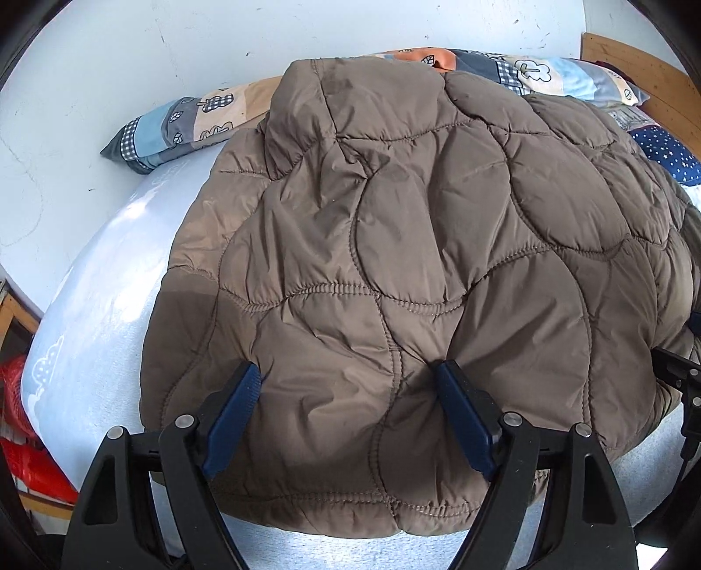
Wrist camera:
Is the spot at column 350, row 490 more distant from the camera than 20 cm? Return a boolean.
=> false
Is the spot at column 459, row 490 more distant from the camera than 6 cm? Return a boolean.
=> true
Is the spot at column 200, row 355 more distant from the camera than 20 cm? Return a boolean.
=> false
